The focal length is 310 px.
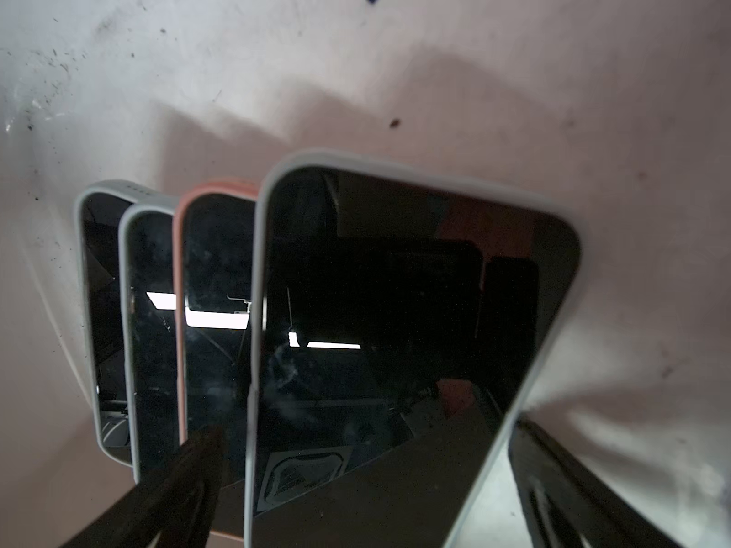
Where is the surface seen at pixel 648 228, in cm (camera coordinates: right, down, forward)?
(6.5, -1.0, 7.1)

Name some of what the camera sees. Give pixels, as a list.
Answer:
- end phone (404,308)

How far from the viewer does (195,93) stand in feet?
0.363

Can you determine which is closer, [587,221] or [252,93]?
[587,221]

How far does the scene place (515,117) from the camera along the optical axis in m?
0.076

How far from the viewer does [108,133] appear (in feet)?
0.457

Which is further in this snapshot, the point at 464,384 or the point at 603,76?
the point at 464,384

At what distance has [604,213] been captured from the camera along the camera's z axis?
0.243ft

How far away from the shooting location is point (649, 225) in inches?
2.80

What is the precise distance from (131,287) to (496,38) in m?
0.127

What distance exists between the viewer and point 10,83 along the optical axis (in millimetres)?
160

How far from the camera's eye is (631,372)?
0.267 ft

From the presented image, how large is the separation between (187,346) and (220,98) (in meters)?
0.079

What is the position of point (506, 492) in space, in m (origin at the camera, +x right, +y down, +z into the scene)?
(0.049, 0.071, 0.108)

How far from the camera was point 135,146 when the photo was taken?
13.4 cm

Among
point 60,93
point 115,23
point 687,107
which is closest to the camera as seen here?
point 687,107

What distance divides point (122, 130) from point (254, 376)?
12.4 cm

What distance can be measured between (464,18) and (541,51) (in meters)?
0.019
